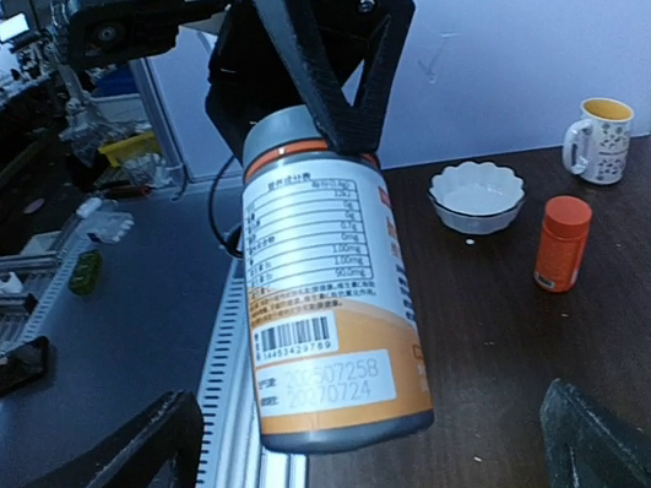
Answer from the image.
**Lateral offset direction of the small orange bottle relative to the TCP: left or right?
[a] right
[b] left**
a

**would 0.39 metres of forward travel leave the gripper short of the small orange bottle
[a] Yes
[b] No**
b

